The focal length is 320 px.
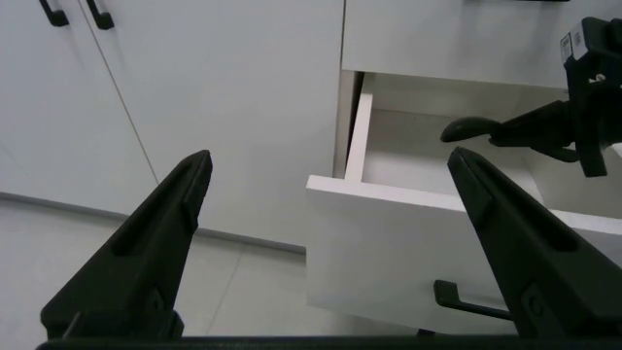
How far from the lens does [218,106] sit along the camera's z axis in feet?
1.720

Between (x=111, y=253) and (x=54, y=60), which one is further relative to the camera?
(x=54, y=60)

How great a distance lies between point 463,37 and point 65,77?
62.8 cm

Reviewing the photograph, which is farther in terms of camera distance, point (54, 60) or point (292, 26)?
point (54, 60)

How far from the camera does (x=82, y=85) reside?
1.821 feet

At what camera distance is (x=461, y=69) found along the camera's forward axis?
0.413 m

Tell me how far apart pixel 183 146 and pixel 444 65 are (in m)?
0.457

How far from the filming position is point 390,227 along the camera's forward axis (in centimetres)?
29.2

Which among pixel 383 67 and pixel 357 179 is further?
pixel 383 67

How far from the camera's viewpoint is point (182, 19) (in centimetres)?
44.6

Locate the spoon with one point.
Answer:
(475, 128)

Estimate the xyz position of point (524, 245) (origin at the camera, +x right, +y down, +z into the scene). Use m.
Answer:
(0.059, 0.018, 0.087)

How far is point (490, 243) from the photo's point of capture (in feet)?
0.345

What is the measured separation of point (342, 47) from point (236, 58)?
0.154m

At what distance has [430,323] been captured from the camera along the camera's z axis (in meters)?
0.391

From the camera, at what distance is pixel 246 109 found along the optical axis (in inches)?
20.37

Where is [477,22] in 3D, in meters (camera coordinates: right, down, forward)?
(0.202, -0.187, 0.377)

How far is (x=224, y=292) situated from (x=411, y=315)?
495 mm
